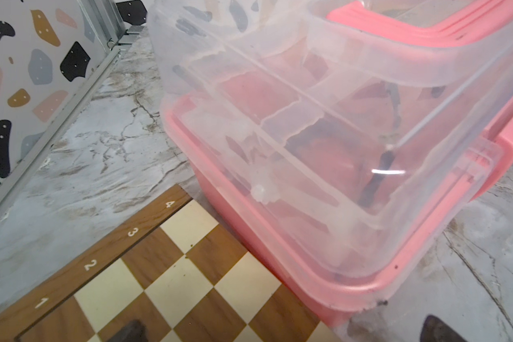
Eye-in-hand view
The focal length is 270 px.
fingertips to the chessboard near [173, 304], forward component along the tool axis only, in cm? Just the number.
3.4

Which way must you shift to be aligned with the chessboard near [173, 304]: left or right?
left

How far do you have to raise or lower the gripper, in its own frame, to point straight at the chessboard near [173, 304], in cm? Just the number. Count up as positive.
-2.9

